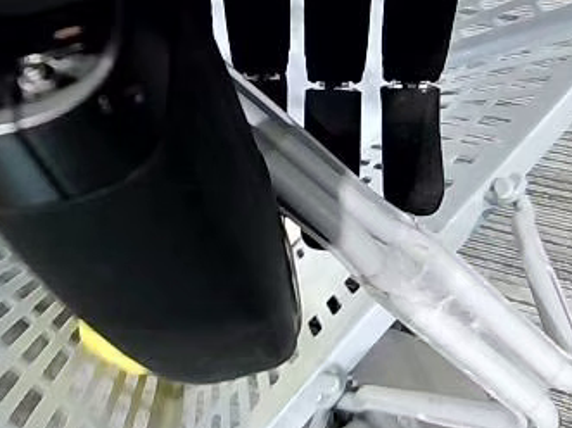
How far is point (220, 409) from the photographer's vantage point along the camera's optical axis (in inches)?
11.40

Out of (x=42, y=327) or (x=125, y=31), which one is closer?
(x=125, y=31)

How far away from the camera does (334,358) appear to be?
0.244 meters

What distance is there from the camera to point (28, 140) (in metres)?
0.056

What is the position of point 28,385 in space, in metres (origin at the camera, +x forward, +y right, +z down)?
(0.276, -0.127, 0.083)

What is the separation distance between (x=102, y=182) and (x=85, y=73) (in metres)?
0.013

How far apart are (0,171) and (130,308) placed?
0.029 meters

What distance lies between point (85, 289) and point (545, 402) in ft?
0.339

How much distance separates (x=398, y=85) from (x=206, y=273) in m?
0.067

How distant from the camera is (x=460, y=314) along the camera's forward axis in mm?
114

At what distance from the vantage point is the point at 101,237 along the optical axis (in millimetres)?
67

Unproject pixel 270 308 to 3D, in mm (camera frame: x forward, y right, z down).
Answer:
(93, -3, 16)

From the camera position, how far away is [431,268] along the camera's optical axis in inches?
4.31

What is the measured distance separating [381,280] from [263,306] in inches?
1.16

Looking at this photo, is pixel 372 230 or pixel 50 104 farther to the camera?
pixel 372 230

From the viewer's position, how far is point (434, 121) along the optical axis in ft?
0.387

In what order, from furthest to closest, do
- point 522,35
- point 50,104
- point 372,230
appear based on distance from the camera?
point 522,35
point 372,230
point 50,104

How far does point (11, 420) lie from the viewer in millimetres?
258

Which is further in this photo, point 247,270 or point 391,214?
point 391,214

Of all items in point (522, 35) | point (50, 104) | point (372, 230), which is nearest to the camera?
point (50, 104)

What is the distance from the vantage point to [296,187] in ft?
0.329

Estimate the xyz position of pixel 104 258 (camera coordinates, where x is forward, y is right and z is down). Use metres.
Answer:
(0.070, -0.023, 0.005)
